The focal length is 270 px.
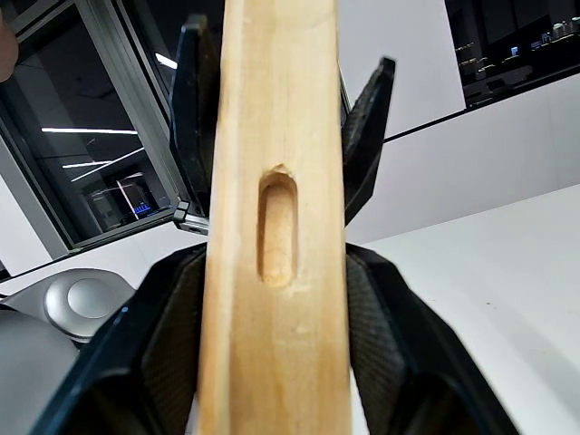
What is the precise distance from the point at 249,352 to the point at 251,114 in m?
0.068

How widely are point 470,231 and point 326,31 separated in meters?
0.734

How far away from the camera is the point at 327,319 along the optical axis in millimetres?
71

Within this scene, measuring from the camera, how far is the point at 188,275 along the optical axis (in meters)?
0.070

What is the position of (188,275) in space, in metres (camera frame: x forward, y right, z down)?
(0.070, -0.024, 0.011)

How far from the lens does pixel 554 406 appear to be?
0.916 ft

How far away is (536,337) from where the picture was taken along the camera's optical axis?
359mm

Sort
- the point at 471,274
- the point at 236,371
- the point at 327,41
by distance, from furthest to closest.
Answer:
the point at 471,274, the point at 327,41, the point at 236,371

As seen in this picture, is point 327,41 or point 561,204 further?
point 561,204

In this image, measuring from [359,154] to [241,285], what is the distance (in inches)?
2.32

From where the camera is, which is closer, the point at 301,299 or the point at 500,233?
the point at 301,299

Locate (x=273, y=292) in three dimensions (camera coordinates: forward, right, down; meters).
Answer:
(0.072, -0.002, 0.015)

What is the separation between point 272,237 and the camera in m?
0.079

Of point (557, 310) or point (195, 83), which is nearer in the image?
point (195, 83)

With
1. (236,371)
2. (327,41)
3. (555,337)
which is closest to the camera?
(236,371)

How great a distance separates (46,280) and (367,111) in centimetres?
32.4

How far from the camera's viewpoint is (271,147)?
0.082 m

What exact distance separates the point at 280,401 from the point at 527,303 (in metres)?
0.513

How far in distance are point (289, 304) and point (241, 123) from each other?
55 mm

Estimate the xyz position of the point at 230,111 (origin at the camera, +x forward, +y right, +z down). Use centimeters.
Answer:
(8.5, -1.6, -3.8)

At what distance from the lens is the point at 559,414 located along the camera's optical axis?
0.887 ft

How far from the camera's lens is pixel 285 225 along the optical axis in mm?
80

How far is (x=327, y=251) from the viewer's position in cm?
7.5
